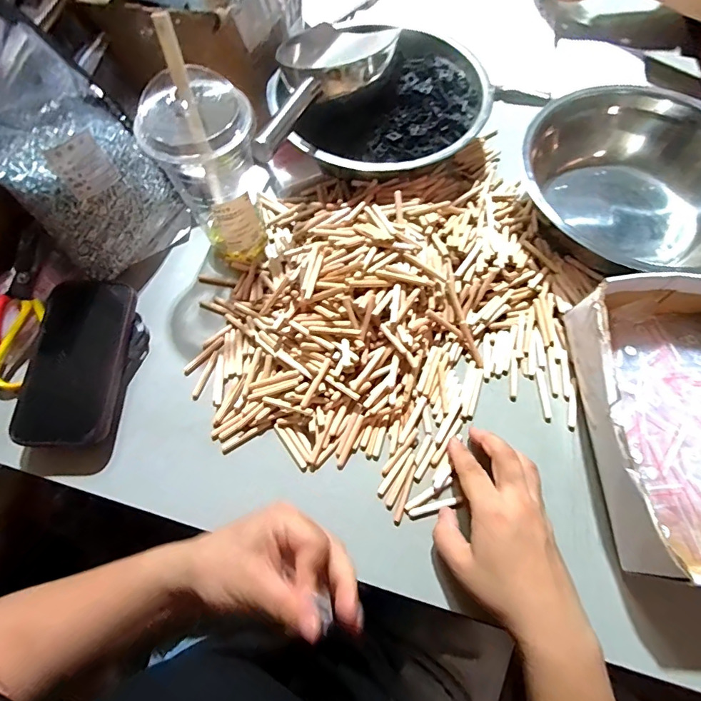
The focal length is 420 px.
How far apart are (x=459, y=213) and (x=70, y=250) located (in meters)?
0.402

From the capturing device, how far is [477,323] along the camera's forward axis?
1.367 feet

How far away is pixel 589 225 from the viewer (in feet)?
1.597

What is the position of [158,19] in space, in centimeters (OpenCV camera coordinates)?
(-14.1, -24.2, 30.5)

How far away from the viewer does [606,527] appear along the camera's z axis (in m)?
0.353

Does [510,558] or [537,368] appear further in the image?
[537,368]

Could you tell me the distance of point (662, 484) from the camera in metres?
0.354

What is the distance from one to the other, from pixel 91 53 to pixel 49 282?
228 mm

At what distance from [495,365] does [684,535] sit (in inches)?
8.02

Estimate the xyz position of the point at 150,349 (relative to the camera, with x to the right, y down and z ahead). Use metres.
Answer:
(-0.204, -0.001, 0.426)

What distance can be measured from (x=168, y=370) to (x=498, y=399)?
0.326 meters

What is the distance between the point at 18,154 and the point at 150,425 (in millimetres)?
262

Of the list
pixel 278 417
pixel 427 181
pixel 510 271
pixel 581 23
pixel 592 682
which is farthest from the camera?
pixel 581 23

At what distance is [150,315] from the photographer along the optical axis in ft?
1.433

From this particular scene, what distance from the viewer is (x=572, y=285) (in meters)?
0.429

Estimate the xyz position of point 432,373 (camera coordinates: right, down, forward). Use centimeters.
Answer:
(7.9, 2.2, 40.3)

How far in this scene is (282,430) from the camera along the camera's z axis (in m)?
0.388

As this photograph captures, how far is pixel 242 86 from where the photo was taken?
47.5 cm

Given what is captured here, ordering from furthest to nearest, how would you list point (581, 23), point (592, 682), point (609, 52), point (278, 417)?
1. point (581, 23)
2. point (609, 52)
3. point (278, 417)
4. point (592, 682)

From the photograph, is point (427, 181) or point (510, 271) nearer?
point (510, 271)

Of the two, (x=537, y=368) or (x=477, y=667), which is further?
(x=477, y=667)

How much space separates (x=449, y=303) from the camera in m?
0.416

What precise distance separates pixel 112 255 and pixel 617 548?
1.759 ft
